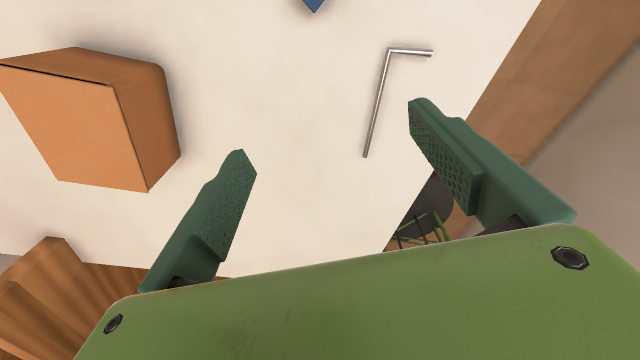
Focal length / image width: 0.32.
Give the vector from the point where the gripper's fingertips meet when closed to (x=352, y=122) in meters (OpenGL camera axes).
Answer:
(0.051, 0.071, -0.231)

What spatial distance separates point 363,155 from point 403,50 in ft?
0.553

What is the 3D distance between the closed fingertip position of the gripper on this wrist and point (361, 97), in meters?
0.239

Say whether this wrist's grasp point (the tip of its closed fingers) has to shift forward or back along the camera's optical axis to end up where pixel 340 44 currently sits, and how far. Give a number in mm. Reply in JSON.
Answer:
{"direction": "forward", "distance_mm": 162}

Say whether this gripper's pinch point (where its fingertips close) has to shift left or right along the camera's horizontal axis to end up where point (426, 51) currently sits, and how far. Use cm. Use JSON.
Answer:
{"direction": "right", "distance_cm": 14.1}

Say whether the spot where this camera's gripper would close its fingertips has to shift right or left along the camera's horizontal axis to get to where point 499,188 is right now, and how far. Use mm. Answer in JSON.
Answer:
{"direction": "right", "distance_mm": 50}

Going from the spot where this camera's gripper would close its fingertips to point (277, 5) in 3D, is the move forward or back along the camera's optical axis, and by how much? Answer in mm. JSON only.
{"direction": "forward", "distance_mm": 137}

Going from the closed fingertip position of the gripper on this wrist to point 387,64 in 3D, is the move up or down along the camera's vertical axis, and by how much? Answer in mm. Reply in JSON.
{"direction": "up", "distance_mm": 136}

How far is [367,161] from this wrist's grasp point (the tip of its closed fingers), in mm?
292

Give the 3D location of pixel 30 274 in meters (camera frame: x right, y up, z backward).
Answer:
(-0.643, -0.210, -0.501)

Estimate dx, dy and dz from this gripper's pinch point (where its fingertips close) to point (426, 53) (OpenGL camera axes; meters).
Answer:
(0.141, 0.146, -0.160)

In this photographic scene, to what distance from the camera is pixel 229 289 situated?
0.169 ft

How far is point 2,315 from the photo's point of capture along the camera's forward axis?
1.512 feet

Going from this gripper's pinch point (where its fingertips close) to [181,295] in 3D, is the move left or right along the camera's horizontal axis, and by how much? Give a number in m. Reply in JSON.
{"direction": "left", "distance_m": 0.036}

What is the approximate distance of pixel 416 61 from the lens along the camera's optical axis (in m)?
0.319

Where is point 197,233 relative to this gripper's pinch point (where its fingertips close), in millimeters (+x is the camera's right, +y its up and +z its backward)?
(-53, -47, 51)

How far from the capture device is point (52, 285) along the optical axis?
1.819 ft

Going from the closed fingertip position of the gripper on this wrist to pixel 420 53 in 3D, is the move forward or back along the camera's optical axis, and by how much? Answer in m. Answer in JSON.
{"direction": "forward", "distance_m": 0.160}
